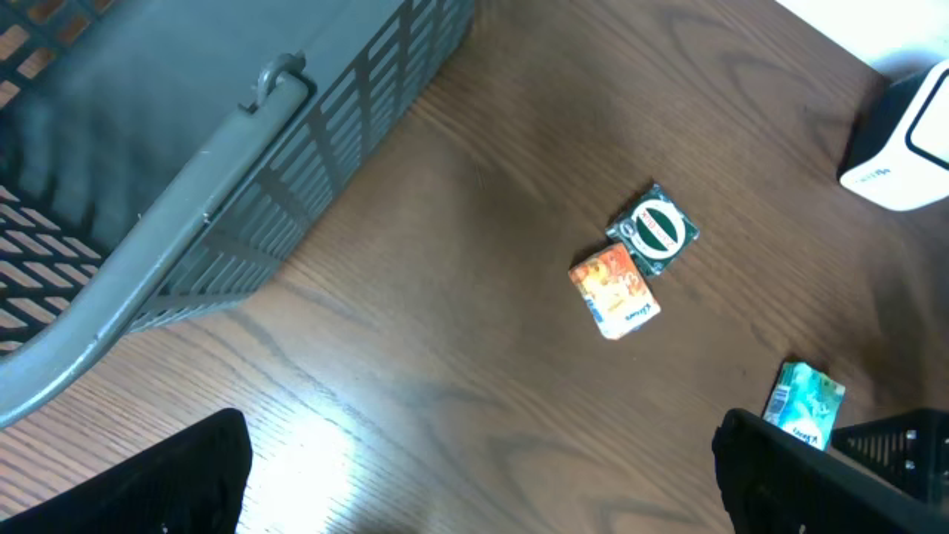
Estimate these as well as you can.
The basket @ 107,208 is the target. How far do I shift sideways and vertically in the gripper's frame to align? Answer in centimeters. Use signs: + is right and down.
-31.1, 5.9

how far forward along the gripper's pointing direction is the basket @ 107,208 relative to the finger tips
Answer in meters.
0.309

